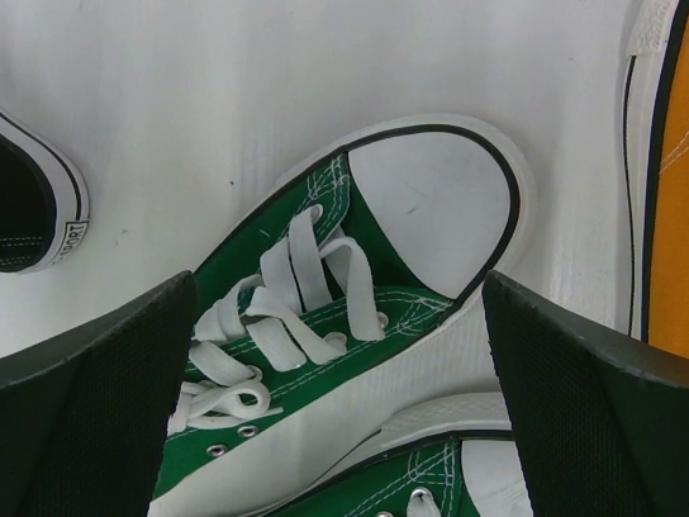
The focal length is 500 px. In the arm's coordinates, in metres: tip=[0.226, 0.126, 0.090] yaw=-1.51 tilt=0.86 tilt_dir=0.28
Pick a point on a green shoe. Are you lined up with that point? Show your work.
Green shoe: at (341, 319)
Going straight down, the gripper lands at: (357, 270)
Gap right in the image ≈ -0.006 m
Gap up in the image ≈ -0.019 m
Image right, in the arm's axes = (cos(yaw), sin(yaw)) = (cos(-1.51), sin(-1.51)) = (0.061, -0.998)
Image up, in the arm's axes = (-sin(yaw), cos(yaw)) = (0.998, 0.061)
Move = gap right × image right + gap up × image up = -0.006 × (0.061, -0.998) + (-0.019) × (0.998, 0.061) = (-0.019, 0.005) m
New position = tip + move = (0.226, 0.126) + (-0.019, 0.005) = (0.207, 0.131) m
Distance to move = √((-0.019)² + 0.005²) = 0.01965 m
Lined up (within 0.02 m)? 0.01965 < 0.02, so yes
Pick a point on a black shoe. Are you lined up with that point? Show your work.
Black shoe: at (14, 205)
Going straight down, the gripper lands at: (357, 270)
Gap right in the image ≈ -0.167 m
Gap up in the image ≈ 0.023 m
Image right, in the arm's axes = (cos(yaw), sin(yaw)) = (cos(-1.51), sin(-1.51)) = (0.061, -0.998)
Image up, in the arm's axes = (-sin(yaw), cos(yaw)) = (0.998, 0.061)
Move = gap right × image right + gap up × image up = -0.167 × (0.061, -0.998) + 0.023 × (0.998, 0.061) = (0.013, 0.168) m
New position = tip + move = (0.226, 0.126) + (0.013, 0.168) = (0.239, 0.294) m
Distance to move = √(0.013² + 0.168²) = 0.169 m
Lined up (within 0.02 m)? 0.169 ≥ 0.02, so no
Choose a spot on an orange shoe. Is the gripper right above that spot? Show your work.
Orange shoe: at (688, 99)
Going straight down, the gripper lands at: (357, 270)
Gap right in the image ≈ 0.113 m
Gap up in the image ≈ 0.059 m
Image right, in the arm's axes = (cos(yaw), sin(yaw)) = (cos(-1.51), sin(-1.51)) = (0.061, -0.998)
Image up, in the arm's axes = (-sin(yaw), cos(yaw)) = (0.998, 0.061)
Move = gap right × image right + gap up × image up = 0.113 × (0.061, -0.998) + 0.059 × (0.998, 0.061) = (0.066, -0.109) m
New position = tip + move = (0.226, 0.126) + (0.066, -0.109) = (0.292, 0.017) m
Distance to move = √(0.066² + (-0.109)²) = 0.127 m
Lined up (within 0.02 m)? 0.127 ≥ 0.02, so no
